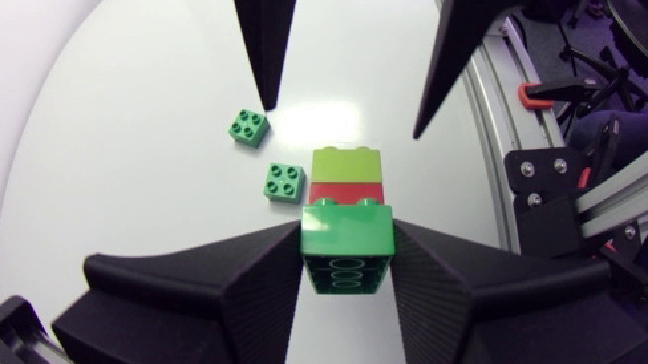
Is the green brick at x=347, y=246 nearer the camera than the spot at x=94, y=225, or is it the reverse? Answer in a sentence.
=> The green brick at x=347, y=246 is closer to the camera.
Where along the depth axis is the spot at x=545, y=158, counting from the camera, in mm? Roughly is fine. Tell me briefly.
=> Close to 217 mm.
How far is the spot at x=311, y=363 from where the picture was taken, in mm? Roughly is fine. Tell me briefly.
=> Estimated at 231 mm.
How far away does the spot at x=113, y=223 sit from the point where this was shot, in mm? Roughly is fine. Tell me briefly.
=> 304 mm.
